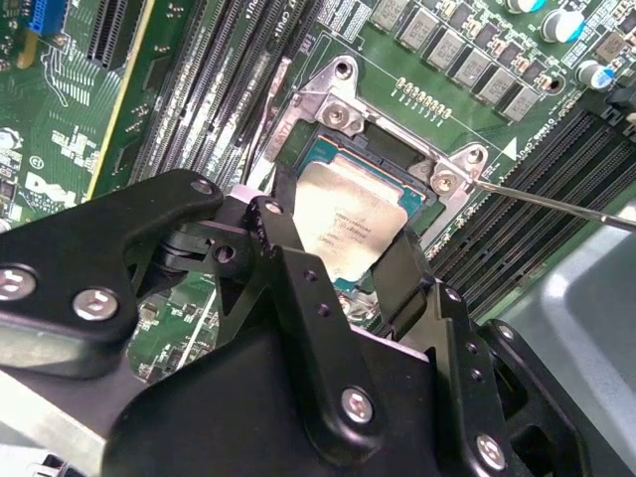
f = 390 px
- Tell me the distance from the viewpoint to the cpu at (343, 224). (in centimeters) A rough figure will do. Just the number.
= 15
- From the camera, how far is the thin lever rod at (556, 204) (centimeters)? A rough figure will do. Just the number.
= 14
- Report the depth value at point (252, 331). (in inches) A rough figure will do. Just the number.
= 3
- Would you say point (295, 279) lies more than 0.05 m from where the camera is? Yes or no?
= Yes.
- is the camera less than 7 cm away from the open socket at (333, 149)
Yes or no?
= No.
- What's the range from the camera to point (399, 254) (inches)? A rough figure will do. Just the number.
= 6
